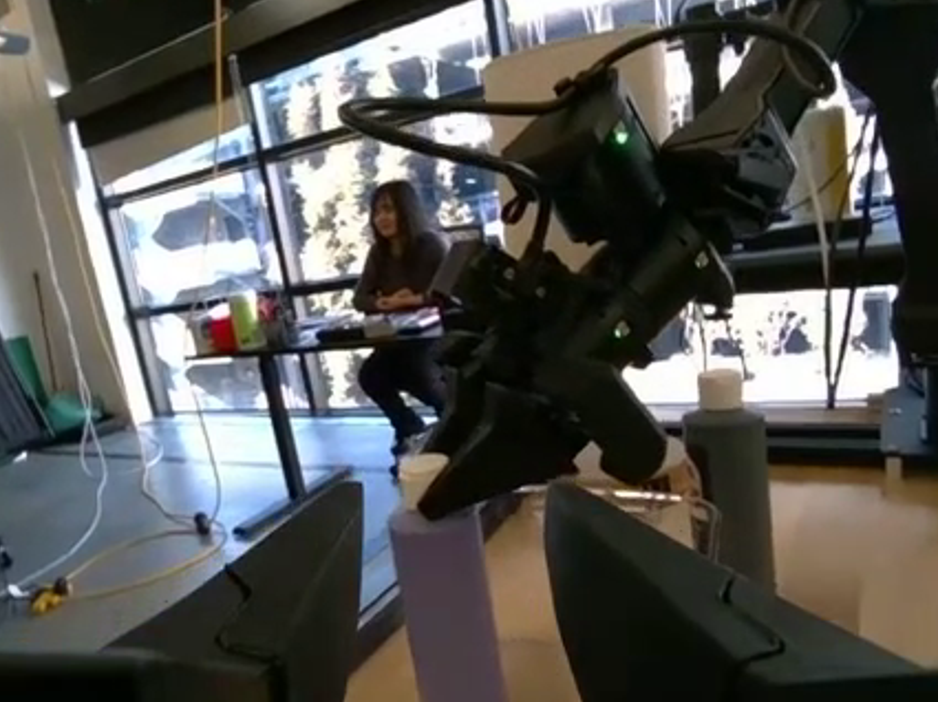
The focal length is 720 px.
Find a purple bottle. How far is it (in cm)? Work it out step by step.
Pixel: (451, 625)
Opposite edges: (403, 605), (490, 593)
Size in pixels = sqrt((490 - 403)^2 + (605 - 593)^2) = 88 px
True size: about 4.8 cm
Depth = focal length * true size / size in pixels = 720 * 4.8 / 88 = 39.3 cm
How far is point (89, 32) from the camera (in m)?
4.38
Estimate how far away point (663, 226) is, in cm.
37.4
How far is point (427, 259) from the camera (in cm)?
292.7
